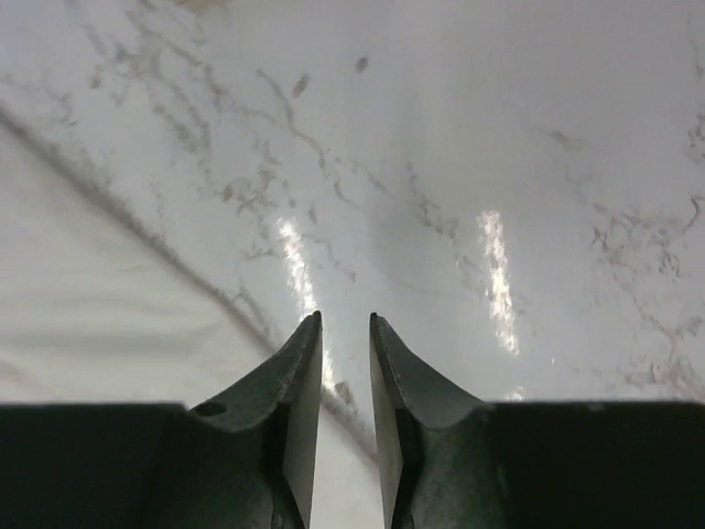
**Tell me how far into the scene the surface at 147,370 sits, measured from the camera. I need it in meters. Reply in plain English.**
Along the camera's viewing axis, the surface at 147,370 is 0.23 m out.

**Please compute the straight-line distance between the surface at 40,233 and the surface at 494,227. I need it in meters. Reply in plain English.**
Measured in 3D, the distance from the surface at 40,233 to the surface at 494,227 is 0.21 m.

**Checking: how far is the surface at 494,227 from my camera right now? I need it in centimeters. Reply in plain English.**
Relative to the camera, the surface at 494,227 sits at a depth of 17 cm.

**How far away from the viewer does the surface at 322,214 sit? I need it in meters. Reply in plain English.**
The distance between the lens and the surface at 322,214 is 0.18 m.

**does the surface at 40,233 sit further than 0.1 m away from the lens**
yes

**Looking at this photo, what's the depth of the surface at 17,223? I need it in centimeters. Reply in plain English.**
The surface at 17,223 has a depth from the camera of 21 cm.

